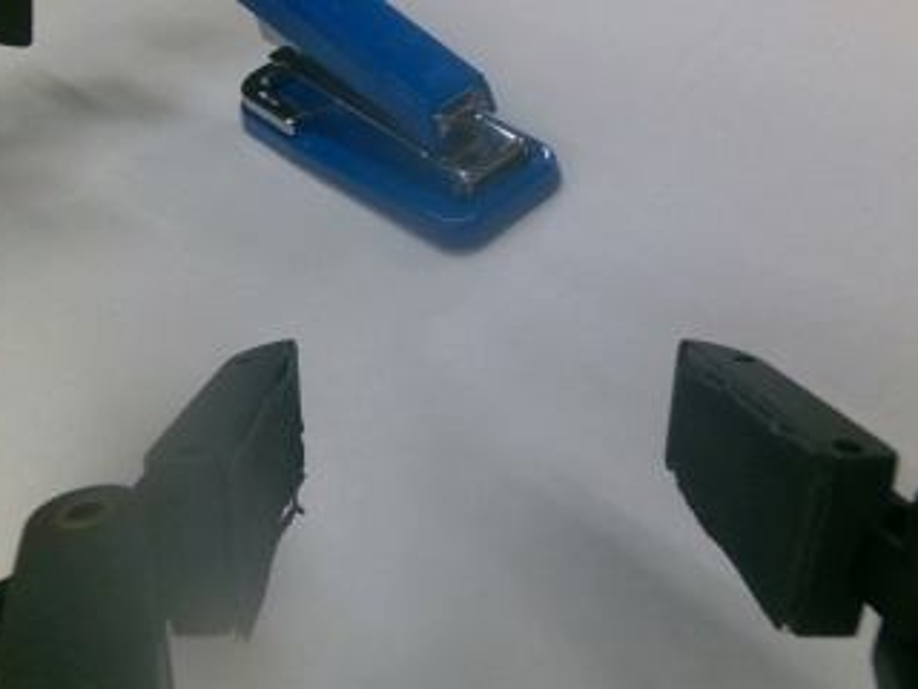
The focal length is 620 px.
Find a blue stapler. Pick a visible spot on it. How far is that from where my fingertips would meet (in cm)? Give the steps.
Where the fingertips would meet: at (478, 391), depth: about 11.2 cm
Blue stapler: at (368, 104), depth: about 20.4 cm
Forward = object depth - fingertip depth = 20.4 - 11.2 = 9.2 cm
Right of the fingertips: about -2.8 cm
Down from the fingertips: about -8.7 cm
Total distance = sqrt(forward^2 + right^2 + down^2) = sqrt(9.2^2 + (-2.8)^2 + (-8.7)^2) = 13.0 cm
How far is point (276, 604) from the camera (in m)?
0.131
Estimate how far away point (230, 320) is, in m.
0.185
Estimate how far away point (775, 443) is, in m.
0.074
